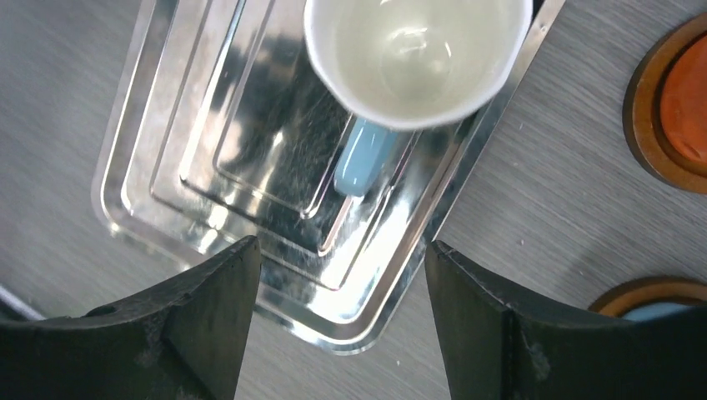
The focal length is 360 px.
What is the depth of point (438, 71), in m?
0.156
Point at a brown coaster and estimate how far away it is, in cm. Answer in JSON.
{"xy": [666, 92], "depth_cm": 20.3}
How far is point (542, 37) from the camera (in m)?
0.214
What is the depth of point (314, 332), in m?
0.281
